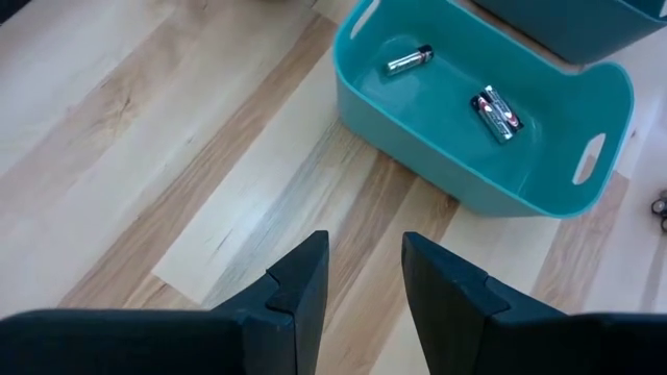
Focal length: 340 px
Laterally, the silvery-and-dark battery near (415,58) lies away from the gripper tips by 0.06 m right.
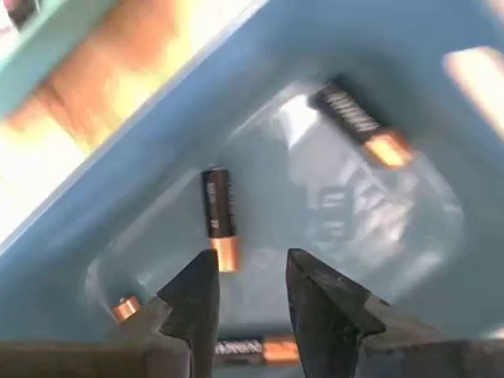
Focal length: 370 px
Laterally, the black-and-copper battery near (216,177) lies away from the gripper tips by 0.01 m left.
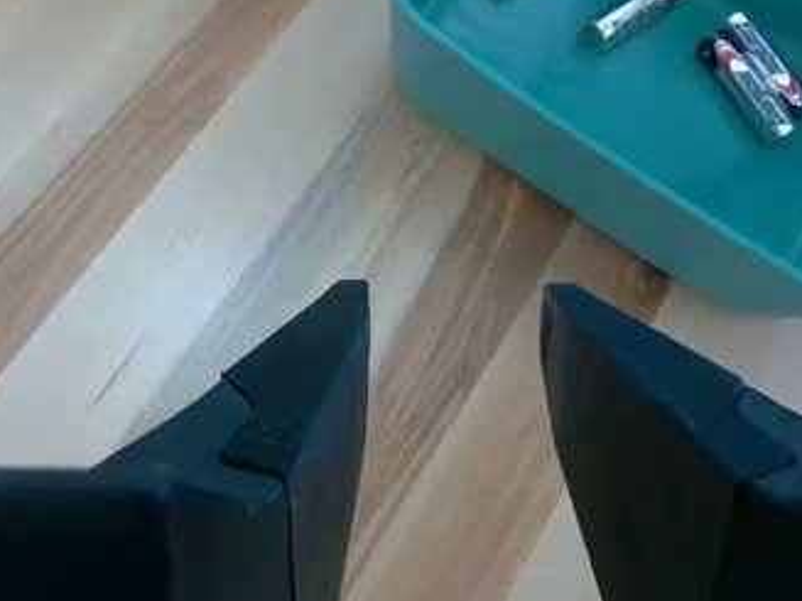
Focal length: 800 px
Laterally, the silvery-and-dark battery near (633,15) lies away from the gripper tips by 0.09 m right.
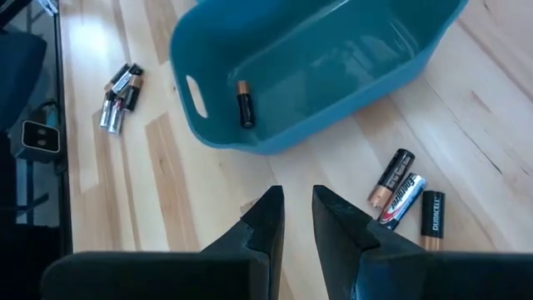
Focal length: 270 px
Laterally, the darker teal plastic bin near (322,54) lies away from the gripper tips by 0.04 m right.
